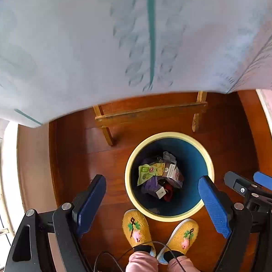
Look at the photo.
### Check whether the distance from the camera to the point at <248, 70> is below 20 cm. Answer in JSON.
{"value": true}

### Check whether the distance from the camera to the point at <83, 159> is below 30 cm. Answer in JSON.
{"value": false}

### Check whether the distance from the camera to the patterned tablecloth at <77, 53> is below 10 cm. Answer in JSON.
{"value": true}

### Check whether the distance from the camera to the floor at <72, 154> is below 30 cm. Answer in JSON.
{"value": false}

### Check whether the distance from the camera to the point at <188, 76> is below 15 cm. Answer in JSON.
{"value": true}

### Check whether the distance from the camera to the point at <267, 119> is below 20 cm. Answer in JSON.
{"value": false}

